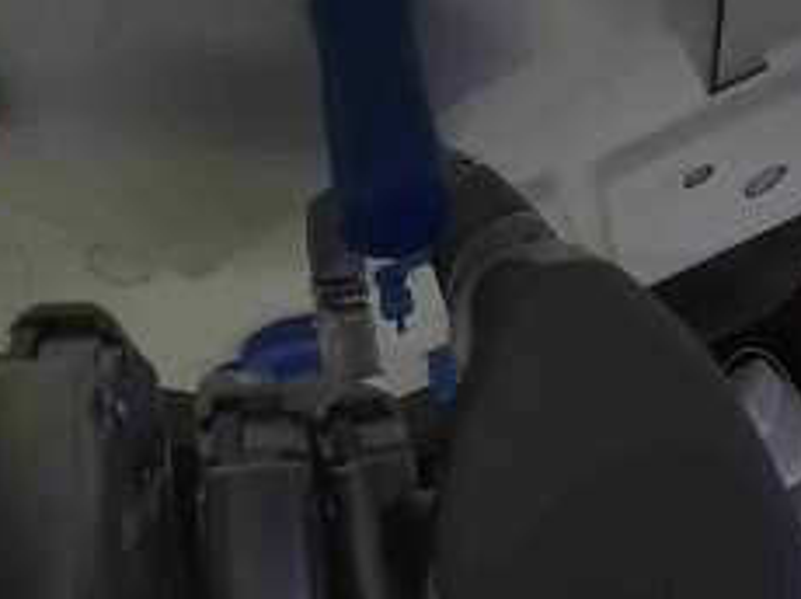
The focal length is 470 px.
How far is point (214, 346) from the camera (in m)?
0.199
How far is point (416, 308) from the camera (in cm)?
22.6
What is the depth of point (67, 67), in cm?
6.1
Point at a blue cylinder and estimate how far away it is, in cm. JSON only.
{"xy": [384, 144], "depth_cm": 5.8}
